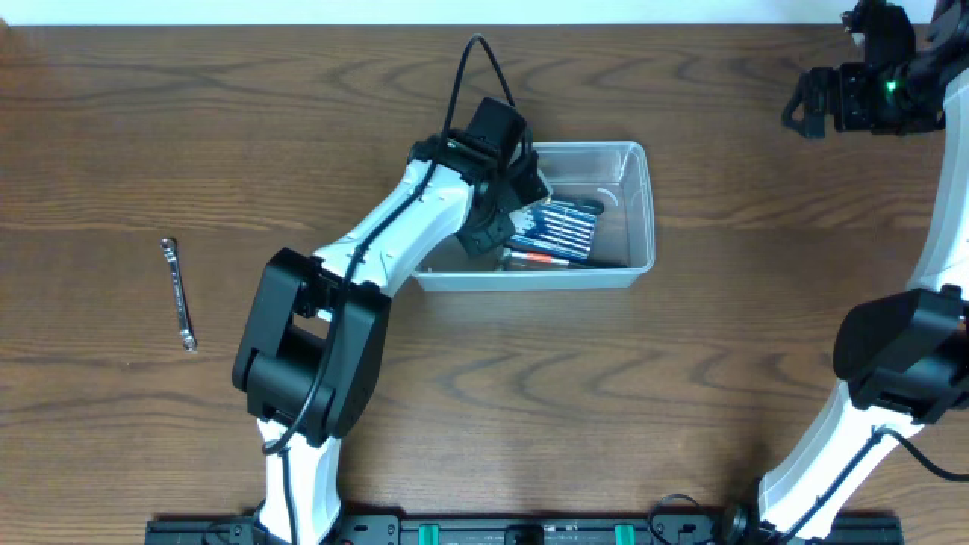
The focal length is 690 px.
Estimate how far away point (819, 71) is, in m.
0.681
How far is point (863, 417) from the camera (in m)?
0.553
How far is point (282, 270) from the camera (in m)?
0.491
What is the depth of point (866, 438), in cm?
56.6
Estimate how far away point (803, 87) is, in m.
0.687
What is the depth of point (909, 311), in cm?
46.6
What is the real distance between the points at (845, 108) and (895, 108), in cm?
4.3
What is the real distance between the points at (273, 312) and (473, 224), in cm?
31.8
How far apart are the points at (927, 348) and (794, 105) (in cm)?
34.3
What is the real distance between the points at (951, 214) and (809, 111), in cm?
22.4
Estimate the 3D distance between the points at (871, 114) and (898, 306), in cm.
26.5
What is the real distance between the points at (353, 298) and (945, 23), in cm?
49.0
